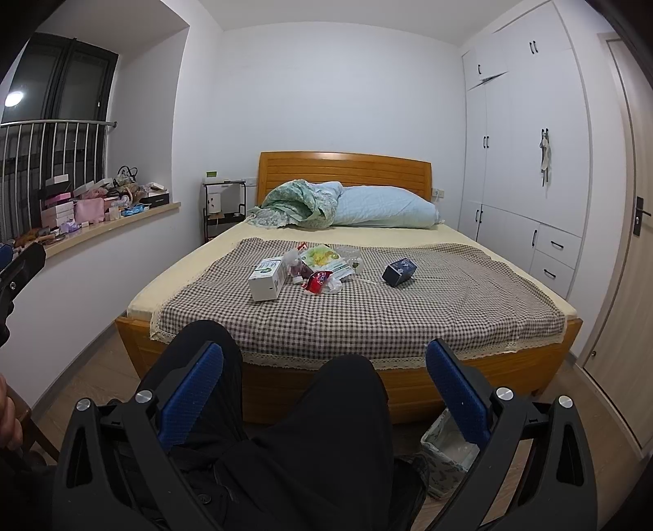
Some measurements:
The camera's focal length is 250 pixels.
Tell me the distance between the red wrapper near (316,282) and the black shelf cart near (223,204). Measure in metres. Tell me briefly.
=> Just about 1.83 m.
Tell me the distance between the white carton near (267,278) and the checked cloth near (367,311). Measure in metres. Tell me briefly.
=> Just about 0.28 m.
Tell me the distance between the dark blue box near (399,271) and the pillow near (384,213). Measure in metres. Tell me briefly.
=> Just about 1.04 m.
